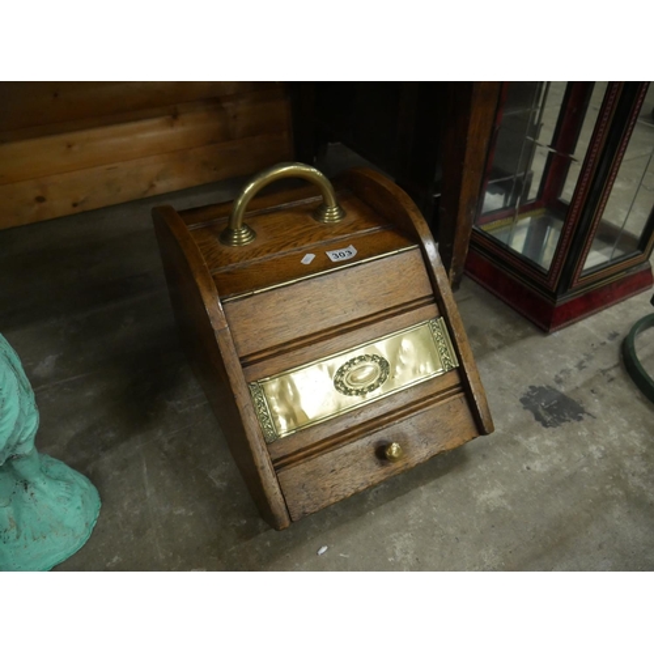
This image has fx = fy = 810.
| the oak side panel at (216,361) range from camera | 104 cm |
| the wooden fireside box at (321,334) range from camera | 106 cm |
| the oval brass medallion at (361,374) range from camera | 107 cm |
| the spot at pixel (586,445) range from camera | 121 cm |
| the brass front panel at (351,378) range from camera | 107 cm |
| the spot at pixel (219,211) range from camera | 118 cm |
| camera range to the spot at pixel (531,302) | 144 cm |
